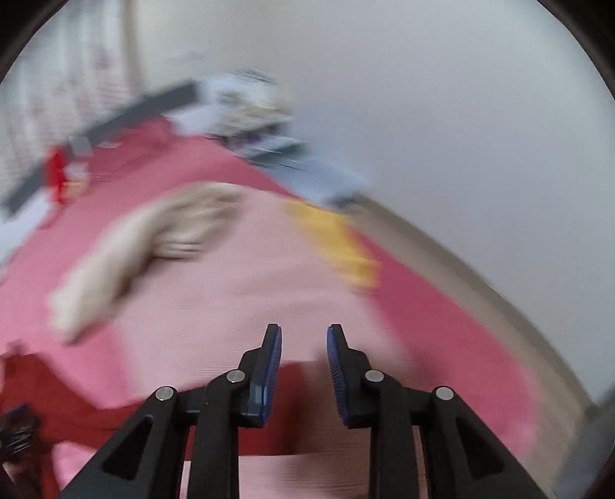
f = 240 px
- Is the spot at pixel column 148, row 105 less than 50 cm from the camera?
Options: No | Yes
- No
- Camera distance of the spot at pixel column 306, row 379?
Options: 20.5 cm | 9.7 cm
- 20.5 cm
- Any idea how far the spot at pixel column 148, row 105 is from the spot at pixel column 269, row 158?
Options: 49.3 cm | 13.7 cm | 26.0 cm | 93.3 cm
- 93.3 cm
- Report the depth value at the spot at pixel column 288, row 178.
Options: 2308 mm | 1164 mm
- 1164 mm
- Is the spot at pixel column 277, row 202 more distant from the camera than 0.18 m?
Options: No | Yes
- Yes
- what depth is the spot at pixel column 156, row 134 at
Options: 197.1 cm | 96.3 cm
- 96.3 cm
